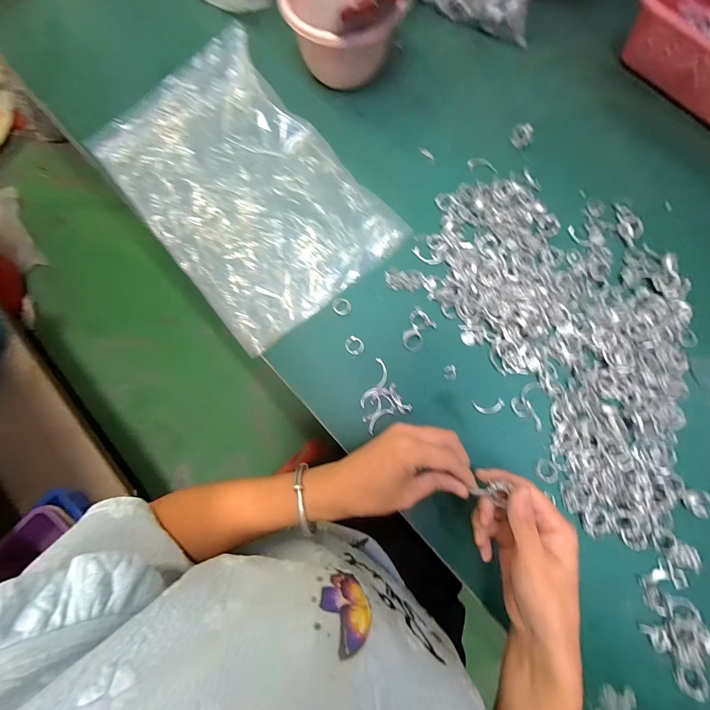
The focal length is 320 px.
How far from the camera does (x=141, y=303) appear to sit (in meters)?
1.142

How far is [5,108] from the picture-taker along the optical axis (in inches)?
43.13

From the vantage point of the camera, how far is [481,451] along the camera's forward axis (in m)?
0.369

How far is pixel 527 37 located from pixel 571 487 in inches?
25.01

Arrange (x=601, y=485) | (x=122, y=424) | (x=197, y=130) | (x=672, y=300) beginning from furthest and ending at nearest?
(x=122, y=424), (x=197, y=130), (x=672, y=300), (x=601, y=485)

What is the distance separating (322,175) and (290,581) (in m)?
0.434

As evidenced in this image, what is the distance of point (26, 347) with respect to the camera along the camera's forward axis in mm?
885

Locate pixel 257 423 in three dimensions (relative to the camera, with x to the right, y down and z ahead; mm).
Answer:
(-355, 250, 1172)

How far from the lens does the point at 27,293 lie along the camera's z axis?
109.2cm

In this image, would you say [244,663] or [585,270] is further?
[585,270]

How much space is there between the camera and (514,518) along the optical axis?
0.250 meters

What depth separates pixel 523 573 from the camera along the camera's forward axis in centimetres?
23.7

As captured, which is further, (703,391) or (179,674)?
(703,391)

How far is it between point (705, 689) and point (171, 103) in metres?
0.891

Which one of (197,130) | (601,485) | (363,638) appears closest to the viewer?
(363,638)

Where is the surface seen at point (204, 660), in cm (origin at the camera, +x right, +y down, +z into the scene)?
(-7.4, 15.1, 16.0)

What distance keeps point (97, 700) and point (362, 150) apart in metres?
0.530

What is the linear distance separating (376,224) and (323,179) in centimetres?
9.5

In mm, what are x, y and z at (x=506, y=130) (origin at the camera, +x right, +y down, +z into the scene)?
(208, -307, 441)

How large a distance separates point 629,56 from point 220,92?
1.848ft

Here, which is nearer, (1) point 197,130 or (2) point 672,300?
(2) point 672,300

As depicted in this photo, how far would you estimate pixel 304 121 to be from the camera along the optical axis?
17.16 inches

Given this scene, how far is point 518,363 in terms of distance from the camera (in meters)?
0.382
